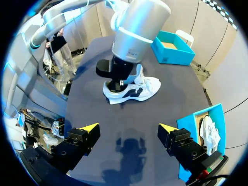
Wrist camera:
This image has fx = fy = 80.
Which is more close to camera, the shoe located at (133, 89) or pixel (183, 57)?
shoe located at (133, 89)
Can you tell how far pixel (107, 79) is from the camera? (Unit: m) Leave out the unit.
0.482
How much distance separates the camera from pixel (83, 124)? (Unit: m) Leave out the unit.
0.365
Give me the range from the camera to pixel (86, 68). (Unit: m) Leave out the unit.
0.540
